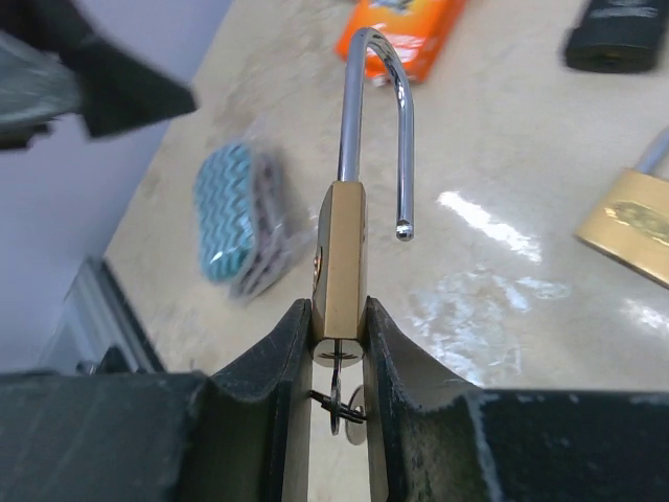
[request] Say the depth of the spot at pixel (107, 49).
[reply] about 22.7 centimetres
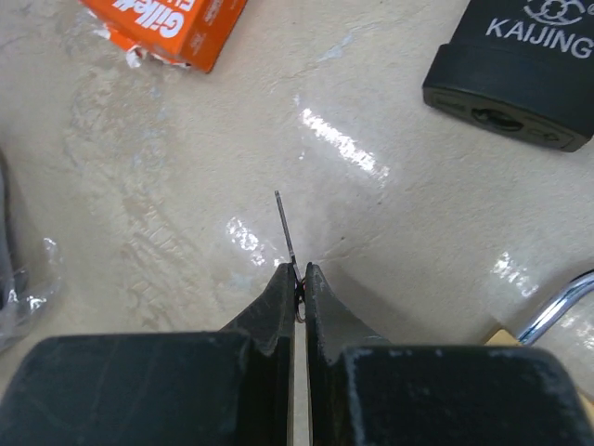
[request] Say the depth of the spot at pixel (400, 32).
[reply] about 15.7 centimetres
